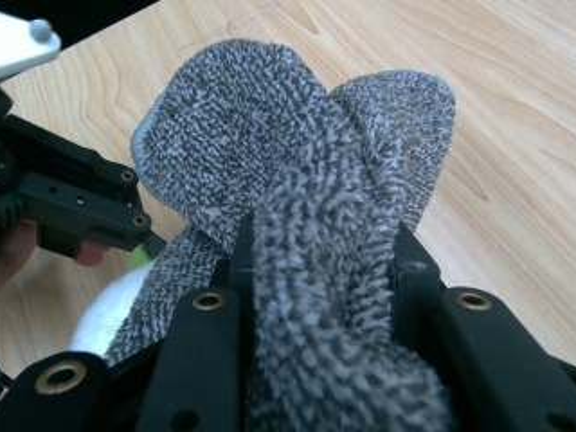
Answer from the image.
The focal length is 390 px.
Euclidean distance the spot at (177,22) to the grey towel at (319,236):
0.314 m.
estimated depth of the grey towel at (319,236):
0.078 m.
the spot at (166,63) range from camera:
0.307 m.
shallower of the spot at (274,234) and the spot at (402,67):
The spot at (274,234).
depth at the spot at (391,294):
0.079 m.
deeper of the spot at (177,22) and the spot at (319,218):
The spot at (177,22).
